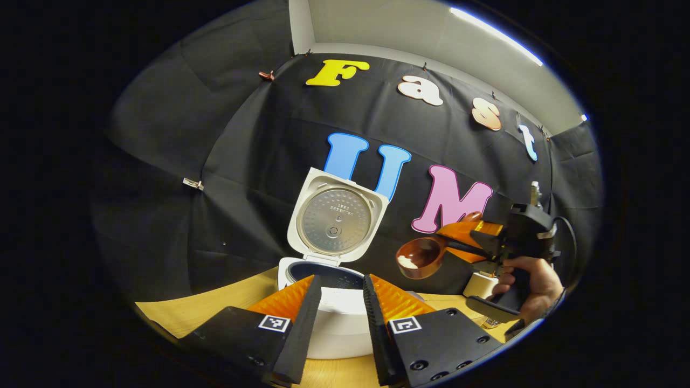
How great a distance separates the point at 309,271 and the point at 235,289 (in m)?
0.205

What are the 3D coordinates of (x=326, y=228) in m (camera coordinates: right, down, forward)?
(-0.047, 0.088, 0.432)

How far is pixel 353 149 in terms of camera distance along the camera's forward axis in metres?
0.641

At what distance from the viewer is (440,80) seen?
0.629 m

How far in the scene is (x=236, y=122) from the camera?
59.9 centimetres

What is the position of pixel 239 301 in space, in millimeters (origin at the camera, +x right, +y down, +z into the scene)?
(-233, 259, 260)

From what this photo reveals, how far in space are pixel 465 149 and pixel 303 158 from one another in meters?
0.706

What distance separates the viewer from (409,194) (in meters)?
0.628

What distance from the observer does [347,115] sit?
666mm

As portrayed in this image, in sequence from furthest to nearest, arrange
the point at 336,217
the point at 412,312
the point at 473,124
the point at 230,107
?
the point at 473,124 > the point at 230,107 > the point at 336,217 > the point at 412,312

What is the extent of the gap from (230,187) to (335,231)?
51.9 cm

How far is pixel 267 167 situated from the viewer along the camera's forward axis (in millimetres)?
687

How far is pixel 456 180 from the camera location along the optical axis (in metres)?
0.601

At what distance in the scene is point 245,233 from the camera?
2.131ft

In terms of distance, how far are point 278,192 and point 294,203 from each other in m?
0.094

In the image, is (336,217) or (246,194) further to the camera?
(246,194)

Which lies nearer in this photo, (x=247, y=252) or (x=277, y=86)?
(x=247, y=252)
